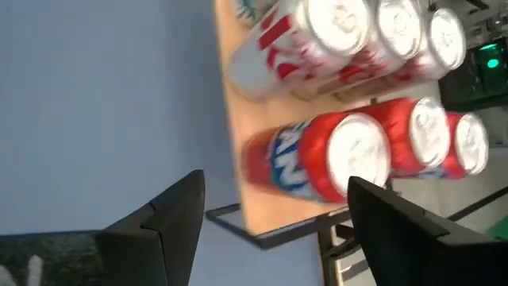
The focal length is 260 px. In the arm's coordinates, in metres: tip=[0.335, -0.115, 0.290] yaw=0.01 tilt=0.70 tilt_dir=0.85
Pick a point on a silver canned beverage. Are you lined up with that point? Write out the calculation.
Silver canned beverage: at (309, 34)
Where the gripper would land if lowered vertically: (164, 182)
Error right in the image ≈ 0.037 m
Error up in the image ≈ 0.093 m
Image right, in the arm's axes = (cos(yaw), sin(yaw)) = (cos(0.01), sin(0.01)) = (1.000, 0.010)
Image up, in the arm's axes = (-sin(yaw), cos(yaw)) = (-0.010, 1.000)
Move = error right · image right + error up · image up = 0.037 · (1.000, 0.010) + 0.093 · (-0.010, 1.000) = (0.036, 0.093) m
New position = tip + move = (0.335, -0.115) + (0.036, 0.093) = (0.371, -0.022) m
Length of the move = √(0.036² + 0.093²) = 0.100 m
Lined up (within 0.02 m)? 0.100 ≥ 0.02, so no
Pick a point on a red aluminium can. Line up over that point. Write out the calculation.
Red aluminium can: at (464, 163)
Where the gripper would land if lowered vertically: (164, 182)
Error right in the image ≈ 0.189 m
Error up in the image ≈ 0.018 m
Image right, in the arm's axes = (cos(yaw), sin(yaw)) = (cos(0.01), sin(0.01)) = (1.000, 0.010)
Image up, in the arm's axes = (-sin(yaw), cos(yaw)) = (-0.010, 1.000)
Move = error right · image right + error up · image up = 0.189 · (1.000, 0.010) + 0.018 · (-0.010, 1.000) = (0.189, 0.020) m
New position = tip + move = (0.335, -0.115) + (0.189, 0.020) = (0.524, -0.095) m
Length of the move = √(0.189² + 0.020²) = 0.190 m
Lined up already (within 0.02 m)? 0.190 ≥ 0.02, so no
